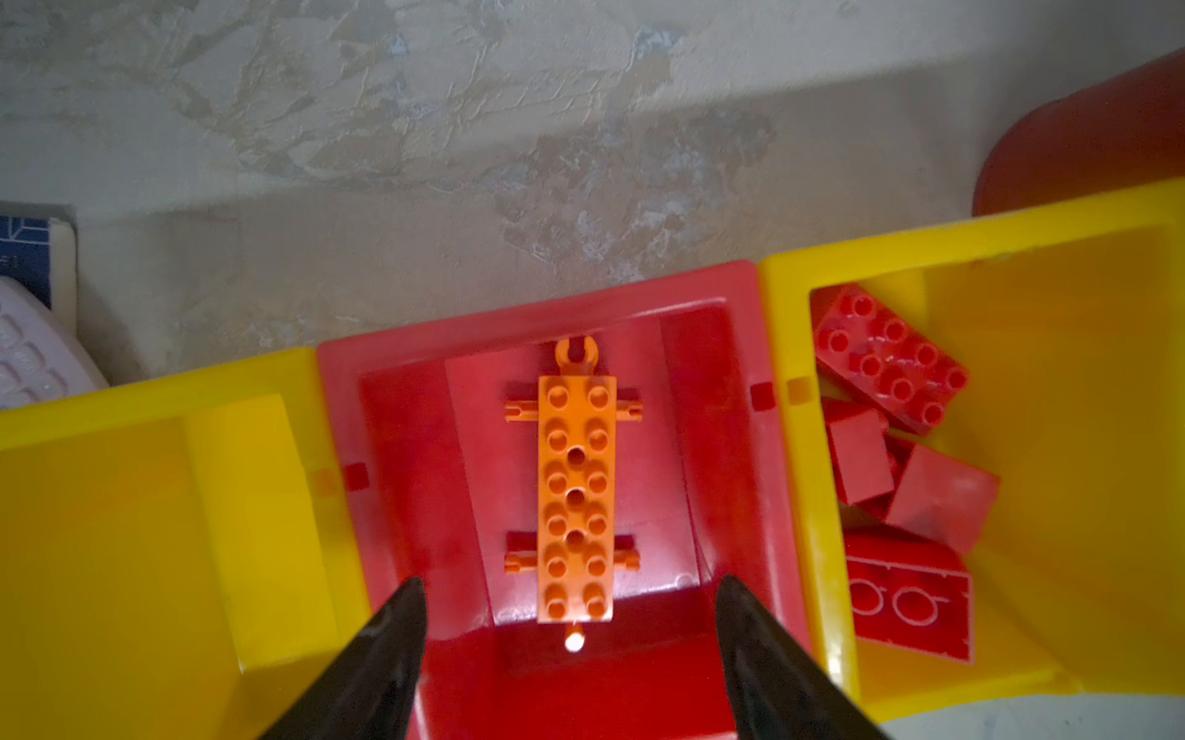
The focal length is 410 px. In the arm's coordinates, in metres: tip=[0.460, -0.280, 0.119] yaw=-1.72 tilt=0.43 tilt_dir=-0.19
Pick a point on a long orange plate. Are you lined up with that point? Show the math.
Long orange plate: at (576, 487)
Where the gripper would land: (563, 487)
Gap right in the image ≈ 0.005 m
Gap up in the image ≈ -0.001 m
Image right, in the arm's axes = (cos(yaw), sin(yaw)) = (cos(-1.72), sin(-1.72)) = (-0.149, -0.989)
Image up, in the arm's axes = (-sin(yaw), cos(yaw)) = (0.989, -0.149)
Move = gap right · image right + gap up · image up = 0.005 · (-0.149, -0.989) + (-0.001) · (0.989, -0.149) = (-0.002, -0.005) m
Goal = tip + move = (0.460, -0.280) + (-0.002, -0.005) = (0.458, -0.285) m
Length of the move = √((-0.002)² + (-0.005)²) = 0.005 m
Lined up (within 0.02 m)? 0.005 < 0.02, so yes
